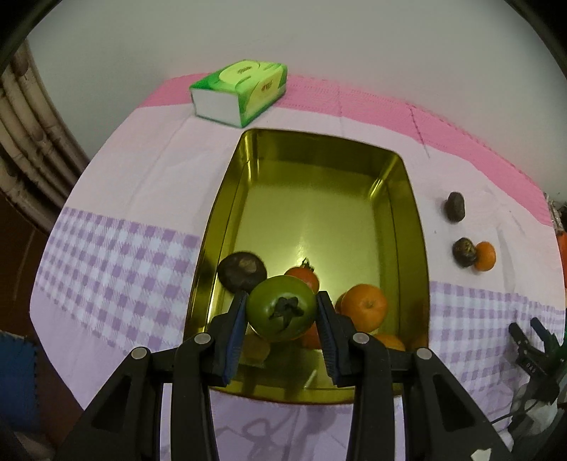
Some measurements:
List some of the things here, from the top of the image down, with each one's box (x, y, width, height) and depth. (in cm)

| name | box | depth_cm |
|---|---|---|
| green tissue pack | [190, 60, 97, 68] | 22.7 |
| gold metal tray | [185, 129, 244, 274] | 22.3 |
| dark purple fruit | [444, 191, 21, 32] | 21.0 |
| dark purple fruit | [452, 238, 25, 30] | 19.2 |
| dark purple fruit | [217, 252, 50, 42] | 16.2 |
| red tomato | [285, 258, 35, 35] | 16.6 |
| orange fruit | [339, 284, 49, 49] | 15.1 |
| orange fruit | [301, 323, 20, 26] | 15.1 |
| orange fruit | [373, 333, 32, 18] | 14.1 |

